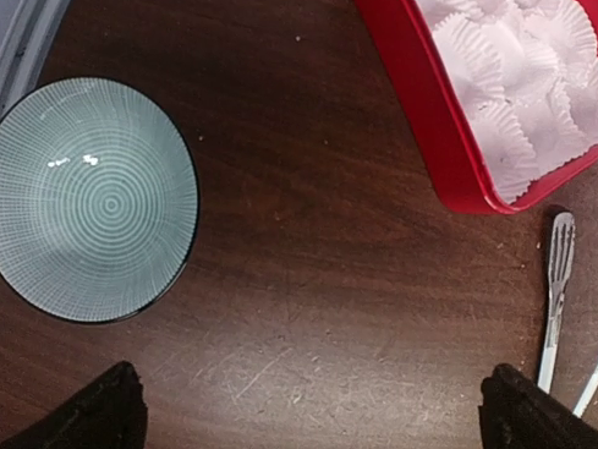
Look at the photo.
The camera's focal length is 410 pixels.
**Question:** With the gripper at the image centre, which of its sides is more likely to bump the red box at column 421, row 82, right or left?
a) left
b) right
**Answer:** b

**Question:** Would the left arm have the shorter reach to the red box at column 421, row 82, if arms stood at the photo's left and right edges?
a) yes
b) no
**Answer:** b

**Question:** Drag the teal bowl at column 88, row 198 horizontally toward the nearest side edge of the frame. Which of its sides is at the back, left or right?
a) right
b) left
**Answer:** a

